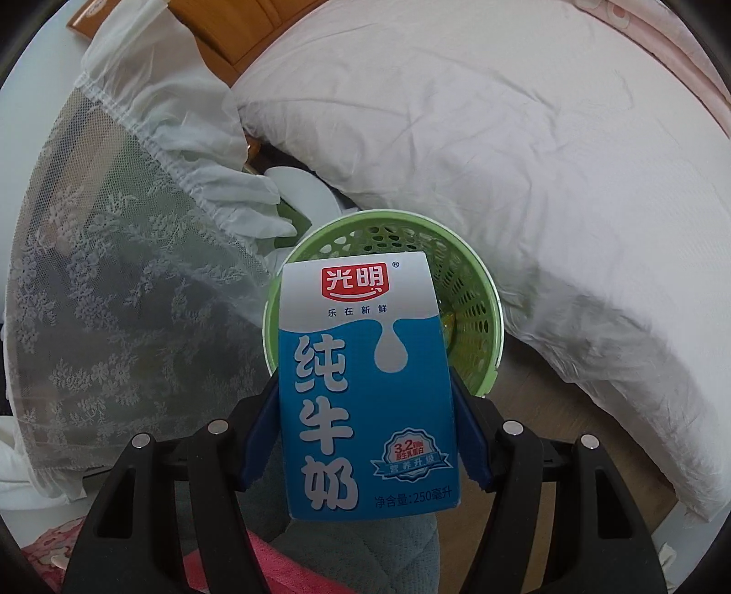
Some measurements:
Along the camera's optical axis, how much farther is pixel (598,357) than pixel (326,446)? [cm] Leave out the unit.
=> 20.0
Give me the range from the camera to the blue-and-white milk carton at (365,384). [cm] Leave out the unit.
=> 9.4
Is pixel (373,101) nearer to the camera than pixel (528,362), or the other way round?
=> pixel (373,101)
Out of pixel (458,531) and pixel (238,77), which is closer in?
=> pixel (238,77)
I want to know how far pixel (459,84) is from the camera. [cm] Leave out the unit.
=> 34.2
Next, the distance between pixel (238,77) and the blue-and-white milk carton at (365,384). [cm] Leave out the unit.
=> 66.3
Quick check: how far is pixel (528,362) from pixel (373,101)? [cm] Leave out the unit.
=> 71.8
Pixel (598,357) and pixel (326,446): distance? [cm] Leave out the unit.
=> 39.1
